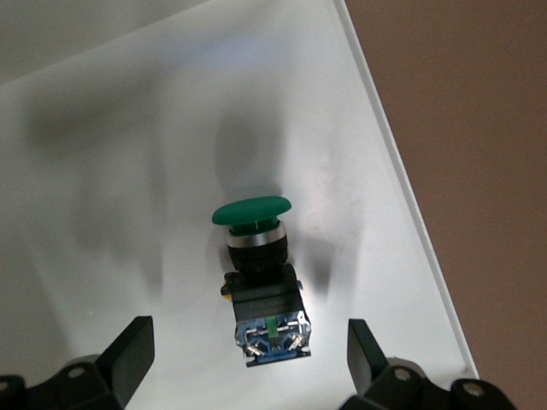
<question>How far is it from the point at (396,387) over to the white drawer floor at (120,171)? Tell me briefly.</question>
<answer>I'd say 16 cm.</answer>
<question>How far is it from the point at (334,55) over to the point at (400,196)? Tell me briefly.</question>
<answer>I'd say 9 cm.</answer>
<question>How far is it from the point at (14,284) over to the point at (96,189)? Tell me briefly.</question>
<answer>I'd say 7 cm.</answer>
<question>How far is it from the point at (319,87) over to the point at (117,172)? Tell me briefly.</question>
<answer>I'd say 12 cm.</answer>
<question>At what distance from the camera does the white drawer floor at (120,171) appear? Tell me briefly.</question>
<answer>Approximately 18 cm.</answer>
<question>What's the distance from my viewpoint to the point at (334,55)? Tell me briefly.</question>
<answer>The depth is 18 cm.</answer>
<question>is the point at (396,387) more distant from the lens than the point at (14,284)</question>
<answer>no</answer>
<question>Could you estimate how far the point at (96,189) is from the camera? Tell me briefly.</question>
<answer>It's about 18 cm away.</answer>
